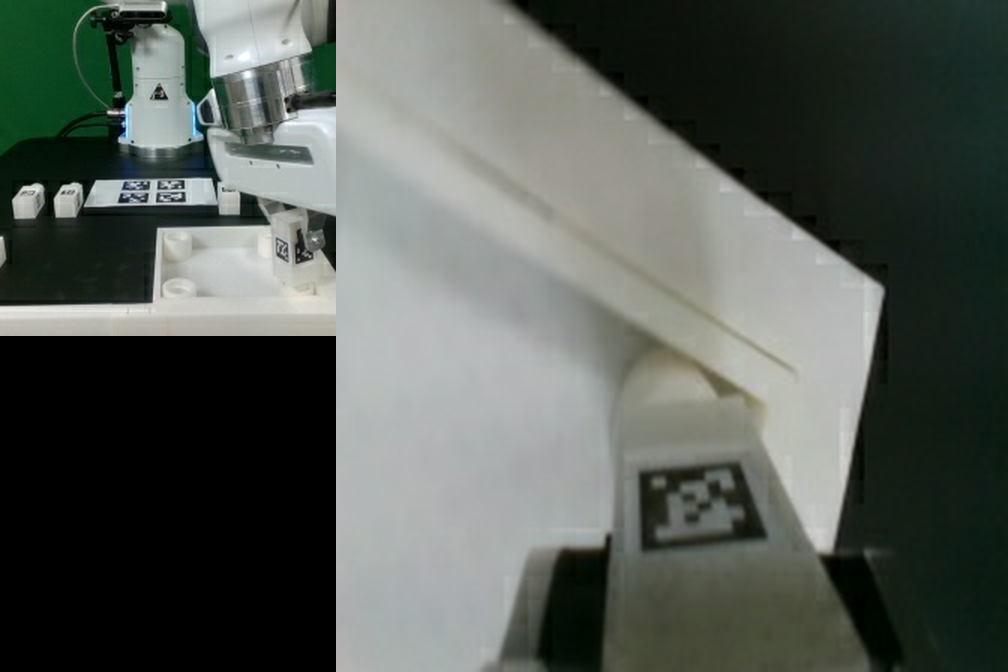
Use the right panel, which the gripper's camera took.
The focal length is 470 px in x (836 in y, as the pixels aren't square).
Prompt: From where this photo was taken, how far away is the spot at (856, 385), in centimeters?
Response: 13.3 centimeters

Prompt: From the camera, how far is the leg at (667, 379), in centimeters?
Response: 13.1 centimeters

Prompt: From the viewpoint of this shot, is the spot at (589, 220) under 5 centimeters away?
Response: nope

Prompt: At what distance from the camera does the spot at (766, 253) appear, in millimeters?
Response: 125 millimeters

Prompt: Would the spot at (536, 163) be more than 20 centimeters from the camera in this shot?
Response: nope

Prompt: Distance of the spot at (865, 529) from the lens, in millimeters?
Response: 169 millimeters

